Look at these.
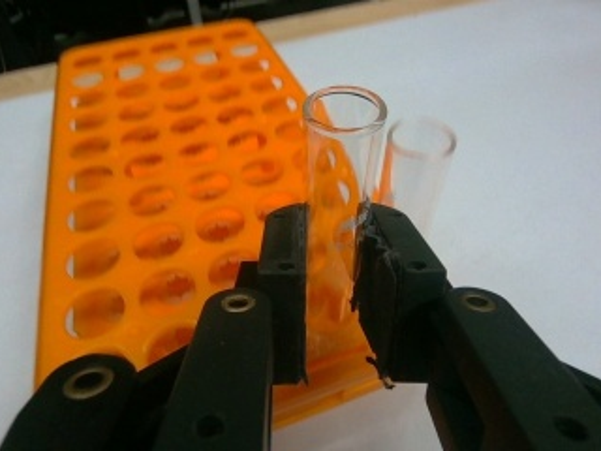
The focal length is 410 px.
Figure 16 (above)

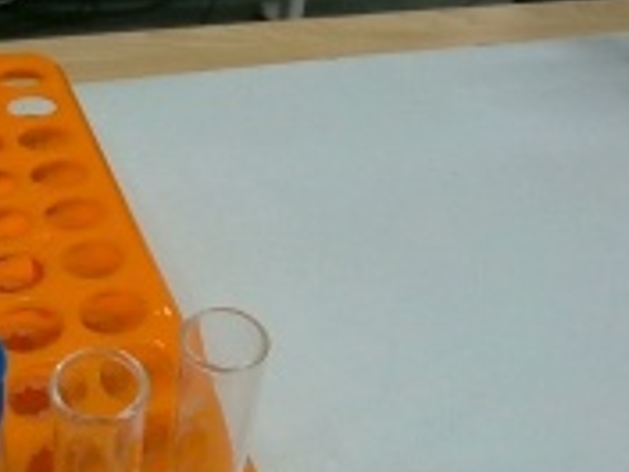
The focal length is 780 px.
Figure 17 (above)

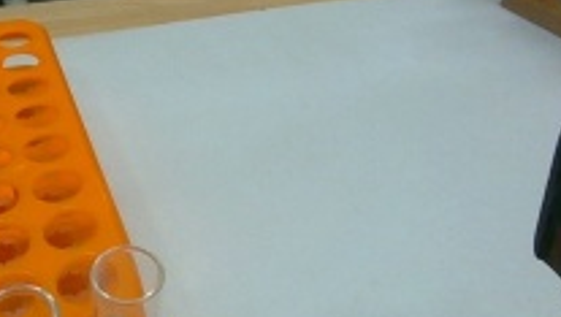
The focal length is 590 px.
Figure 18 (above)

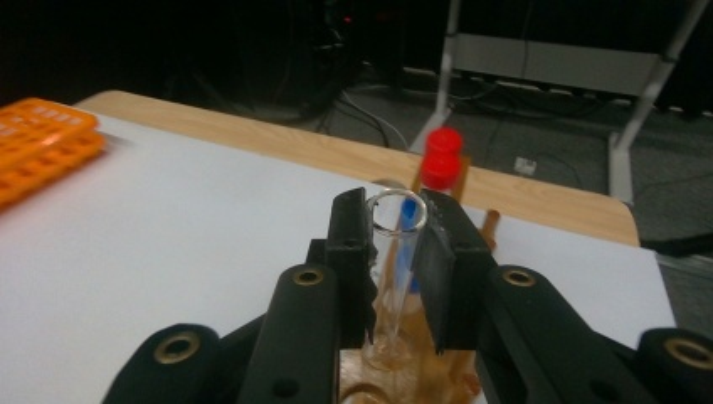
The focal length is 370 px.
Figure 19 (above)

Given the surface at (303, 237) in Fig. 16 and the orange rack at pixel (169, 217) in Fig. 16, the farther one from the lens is the orange rack at pixel (169, 217) in Fig. 16.
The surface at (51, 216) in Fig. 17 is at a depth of 23.2 centimeters.
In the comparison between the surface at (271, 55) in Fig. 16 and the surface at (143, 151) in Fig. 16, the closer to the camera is the surface at (143, 151) in Fig. 16.
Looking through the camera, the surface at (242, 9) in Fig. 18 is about 48.9 centimeters away.
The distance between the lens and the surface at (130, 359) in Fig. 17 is 12.8 centimeters.
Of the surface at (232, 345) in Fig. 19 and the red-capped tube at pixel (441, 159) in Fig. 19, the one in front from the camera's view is the surface at (232, 345) in Fig. 19.
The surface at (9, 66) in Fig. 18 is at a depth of 26.2 centimeters.
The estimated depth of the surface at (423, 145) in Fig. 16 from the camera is 9.8 centimeters.
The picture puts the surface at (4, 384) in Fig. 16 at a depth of 15.9 centimeters.
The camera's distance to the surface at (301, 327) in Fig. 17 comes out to 28.0 centimeters.
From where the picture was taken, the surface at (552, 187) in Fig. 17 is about 39.0 centimeters away.
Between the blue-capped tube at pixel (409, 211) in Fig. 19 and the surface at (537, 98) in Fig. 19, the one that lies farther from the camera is the surface at (537, 98) in Fig. 19.
